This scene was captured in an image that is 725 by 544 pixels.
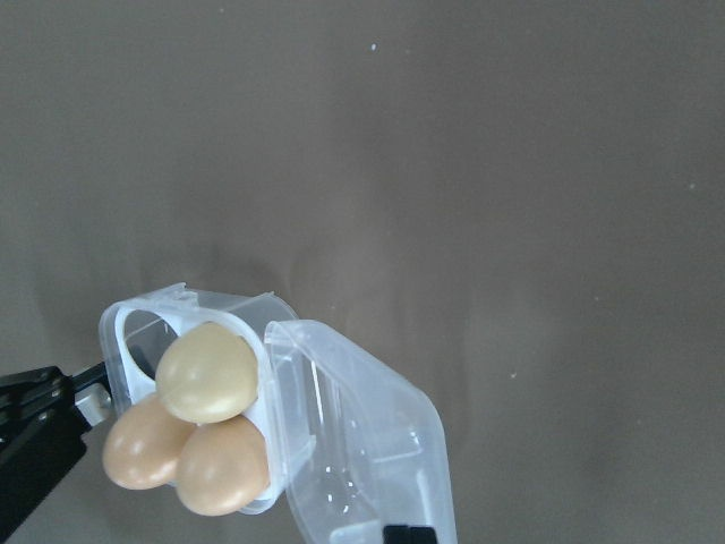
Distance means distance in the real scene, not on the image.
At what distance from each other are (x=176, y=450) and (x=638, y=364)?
20.9 centimetres

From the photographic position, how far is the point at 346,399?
0.217 metres

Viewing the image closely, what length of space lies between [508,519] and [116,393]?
0.213 meters

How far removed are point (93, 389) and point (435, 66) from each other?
0.814 ft

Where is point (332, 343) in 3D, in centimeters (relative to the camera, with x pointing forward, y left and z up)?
(22.5, 1.4, -3.2)

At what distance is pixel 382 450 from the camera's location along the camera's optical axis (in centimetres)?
19.7

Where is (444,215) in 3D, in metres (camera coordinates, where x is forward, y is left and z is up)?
(0.203, -0.031, 0.021)

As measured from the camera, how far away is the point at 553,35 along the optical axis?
0.168 meters

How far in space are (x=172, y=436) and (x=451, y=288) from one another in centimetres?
15.6

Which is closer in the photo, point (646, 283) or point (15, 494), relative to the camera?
point (646, 283)

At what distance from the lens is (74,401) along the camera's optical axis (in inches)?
11.33

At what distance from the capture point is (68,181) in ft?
1.006

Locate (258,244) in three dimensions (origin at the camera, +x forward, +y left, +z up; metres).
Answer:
(0.251, 0.050, 0.013)

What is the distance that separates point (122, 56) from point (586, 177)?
0.731ft

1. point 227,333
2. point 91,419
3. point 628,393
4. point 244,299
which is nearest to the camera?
point 628,393

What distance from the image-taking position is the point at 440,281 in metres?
0.211

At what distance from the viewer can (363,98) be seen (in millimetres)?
204

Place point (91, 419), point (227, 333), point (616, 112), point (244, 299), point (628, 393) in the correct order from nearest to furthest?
point (616, 112), point (628, 393), point (227, 333), point (244, 299), point (91, 419)

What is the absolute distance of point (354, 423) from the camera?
21.4 centimetres

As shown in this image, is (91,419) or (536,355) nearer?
(536,355)

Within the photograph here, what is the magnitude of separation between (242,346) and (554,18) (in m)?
0.169

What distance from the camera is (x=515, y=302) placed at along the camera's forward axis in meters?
0.199

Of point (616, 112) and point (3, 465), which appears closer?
point (616, 112)
